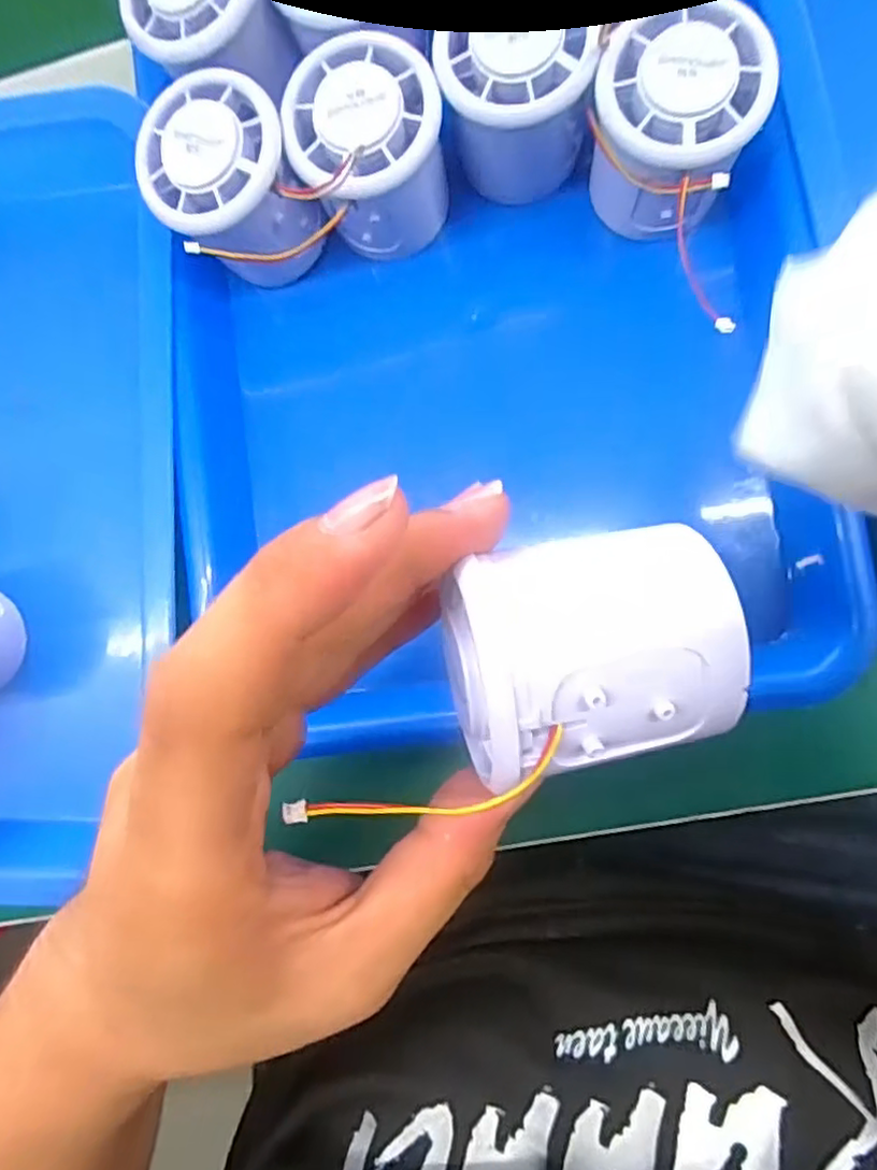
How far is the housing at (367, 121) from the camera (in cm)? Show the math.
Endpoints: (366, 31), (366, 258)
Actual size ≈ 8.6 cm
Size in pixels = 258 - 31 = 227 px
Focal length ≈ 680 px
Distance from the camera = focal length · actual size / size in pixels = 680 · 8.6 / 227 = 25.8 cm
